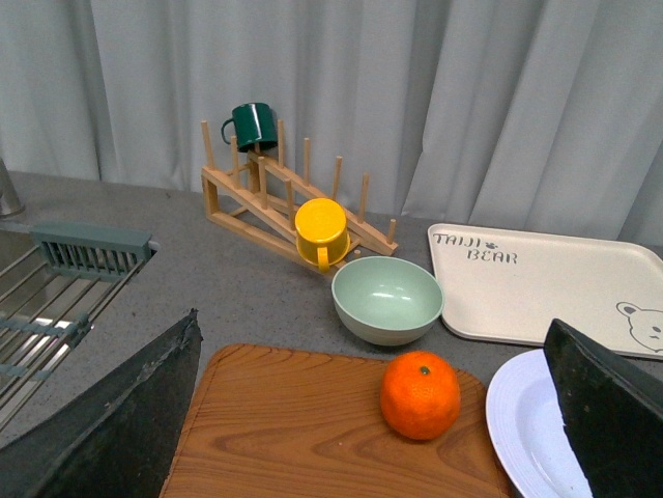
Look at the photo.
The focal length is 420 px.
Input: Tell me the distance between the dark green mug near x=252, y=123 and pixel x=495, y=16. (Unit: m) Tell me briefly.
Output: The real-world distance between the dark green mug near x=252, y=123 and pixel x=495, y=16 is approximately 0.390 meters.
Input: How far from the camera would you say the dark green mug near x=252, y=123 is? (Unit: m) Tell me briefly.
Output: From the viewpoint of this photo, the dark green mug near x=252, y=123 is 0.658 meters away.
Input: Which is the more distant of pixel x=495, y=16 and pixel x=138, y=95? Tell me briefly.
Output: Ranking pixel x=495, y=16 and pixel x=138, y=95 by depth, the farther comes out as pixel x=138, y=95.
